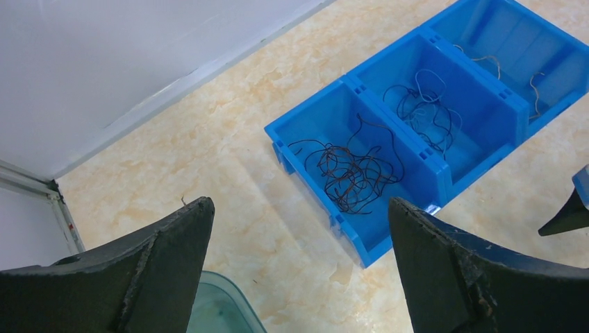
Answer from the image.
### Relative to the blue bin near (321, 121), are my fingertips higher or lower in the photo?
Lower

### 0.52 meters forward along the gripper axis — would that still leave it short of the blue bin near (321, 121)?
No

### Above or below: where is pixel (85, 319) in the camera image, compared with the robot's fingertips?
Below

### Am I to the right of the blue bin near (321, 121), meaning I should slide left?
No

